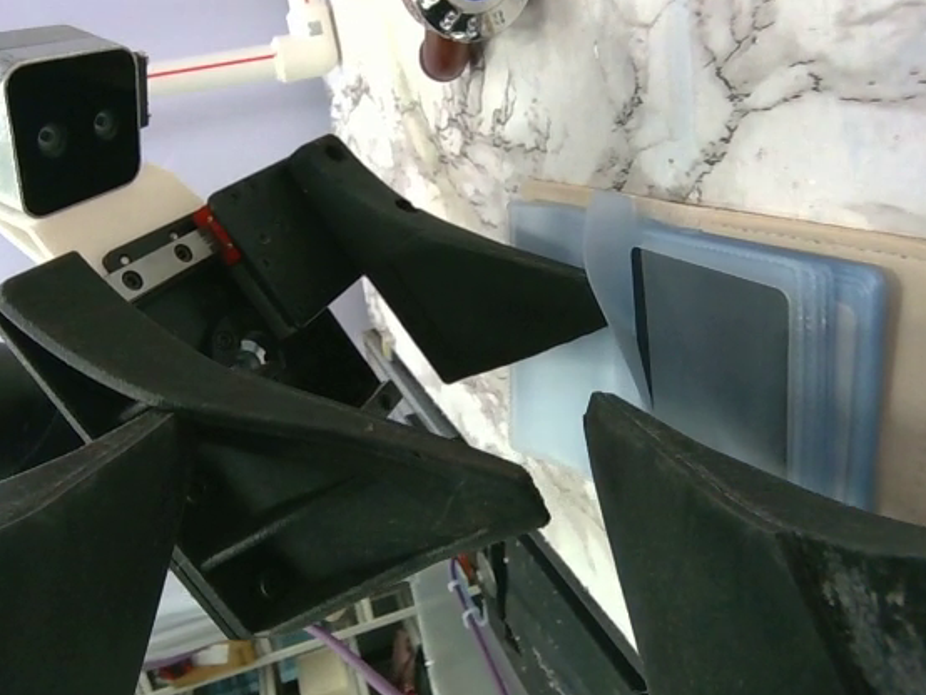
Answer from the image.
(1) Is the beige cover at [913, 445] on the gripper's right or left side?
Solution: right
